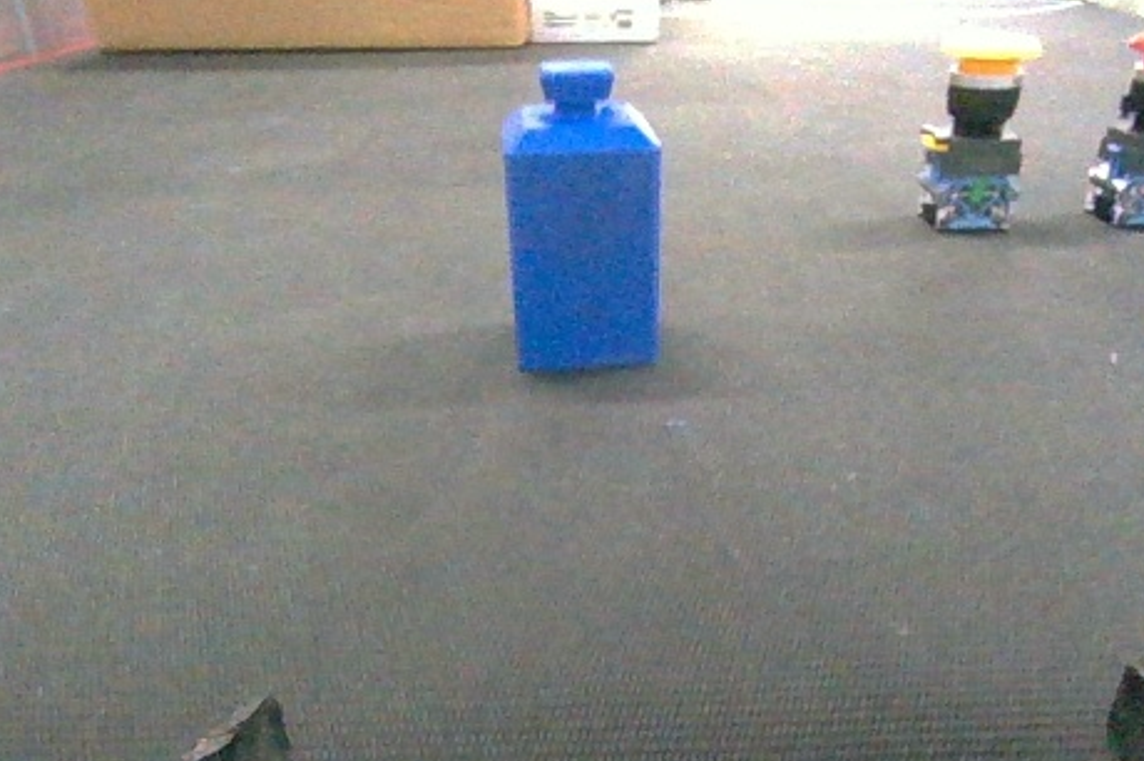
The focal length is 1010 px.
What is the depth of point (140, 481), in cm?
27.1
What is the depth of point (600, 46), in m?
1.05
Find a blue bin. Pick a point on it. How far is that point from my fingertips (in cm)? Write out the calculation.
Where the fingertips would meet: pixel (694, 735), depth ≈ 10.0 cm
Blue bin: pixel (578, 152), depth ≈ 28.9 cm
Ahead = object depth − fingertip depth = 28.9 − 10.0 = 18.9 cm
Right of the fingertips ≈ -1.7 cm
Down from the fingertips ≈ -12.5 cm
Total distance = √(ahead² + right² + down²) = √(18.9² + (-1.7)² + (-12.5)²) = 22.7 cm
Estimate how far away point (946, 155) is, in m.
0.43
